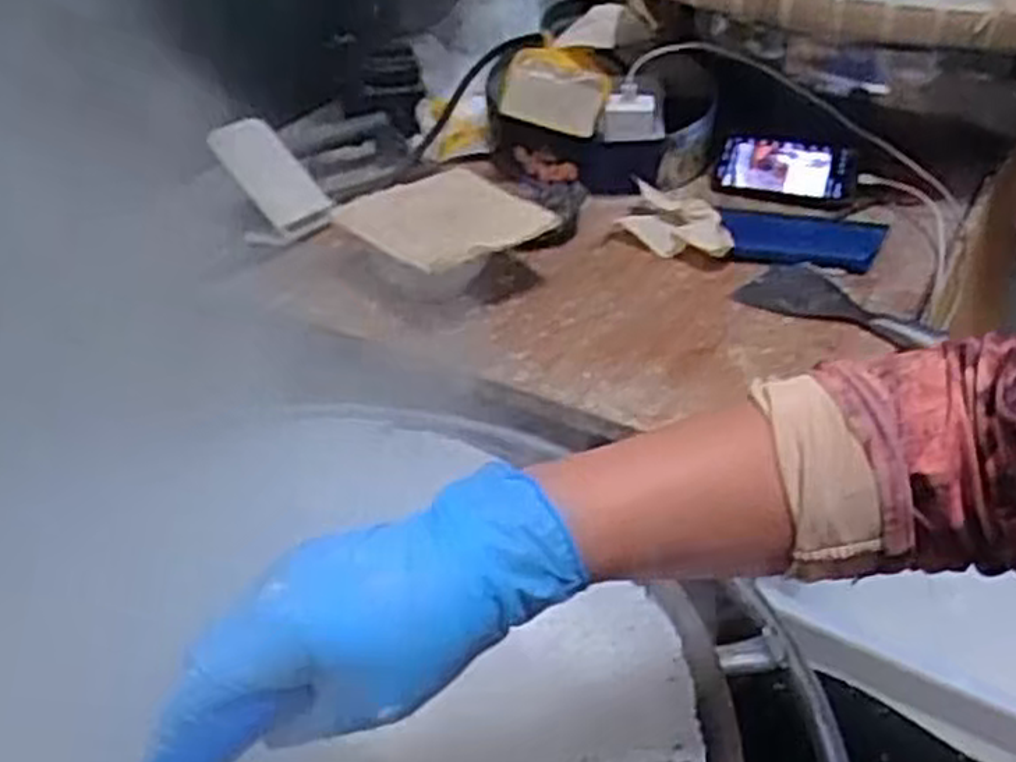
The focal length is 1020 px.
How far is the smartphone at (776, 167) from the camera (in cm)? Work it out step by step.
Opposite edges: (716, 162), (854, 181)
Physical size across the view ≈ 15.7 cm
Size in the image = √((854 - 716)² + (181 - 162)²) = 139 px
Distance from the camera = focal length × physical size / size in the image = 1020 × 15.7 / 139 = 115.2 cm
